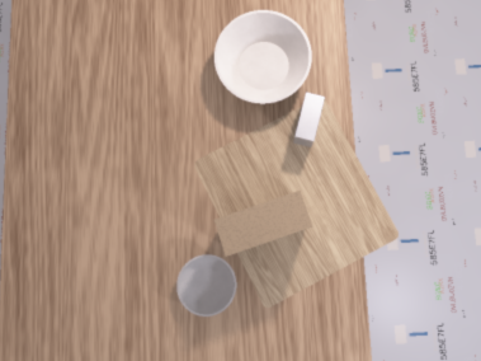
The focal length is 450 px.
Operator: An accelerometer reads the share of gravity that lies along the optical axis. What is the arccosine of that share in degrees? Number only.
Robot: 7
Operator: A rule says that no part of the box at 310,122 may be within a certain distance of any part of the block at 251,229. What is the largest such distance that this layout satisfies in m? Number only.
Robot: 0.083
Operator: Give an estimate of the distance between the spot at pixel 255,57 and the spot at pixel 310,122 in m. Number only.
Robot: 0.163
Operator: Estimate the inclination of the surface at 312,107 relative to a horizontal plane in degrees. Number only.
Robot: 0
